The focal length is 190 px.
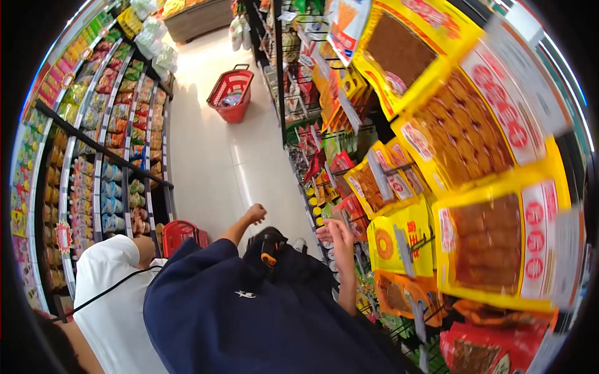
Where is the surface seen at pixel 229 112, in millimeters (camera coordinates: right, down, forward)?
(-633, -732, 1411)

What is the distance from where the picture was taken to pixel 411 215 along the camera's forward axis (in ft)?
1.357

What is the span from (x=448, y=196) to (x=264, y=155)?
5.300ft

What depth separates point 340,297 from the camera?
43.1 cm

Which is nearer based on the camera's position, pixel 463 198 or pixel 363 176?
pixel 463 198

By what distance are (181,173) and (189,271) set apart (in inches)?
67.59

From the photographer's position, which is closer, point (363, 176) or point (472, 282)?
point (472, 282)

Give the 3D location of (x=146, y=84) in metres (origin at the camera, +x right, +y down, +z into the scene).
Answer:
(-1.609, -1.167, 1.169)

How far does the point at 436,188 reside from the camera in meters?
0.285

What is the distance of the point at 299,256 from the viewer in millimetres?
667

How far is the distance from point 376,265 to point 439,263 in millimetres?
305

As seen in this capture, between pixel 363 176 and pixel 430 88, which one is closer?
pixel 430 88

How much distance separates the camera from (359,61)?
1.013 feet

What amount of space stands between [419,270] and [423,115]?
33.5cm

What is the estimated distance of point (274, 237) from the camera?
2.213 ft

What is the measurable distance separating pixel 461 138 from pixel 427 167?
92 mm

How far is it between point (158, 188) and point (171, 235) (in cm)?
49.2

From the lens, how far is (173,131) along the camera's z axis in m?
1.599

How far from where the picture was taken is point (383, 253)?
51.4 centimetres

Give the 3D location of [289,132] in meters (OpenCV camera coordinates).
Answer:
(-0.128, -0.546, 1.497)

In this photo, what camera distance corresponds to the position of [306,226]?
149.8 cm
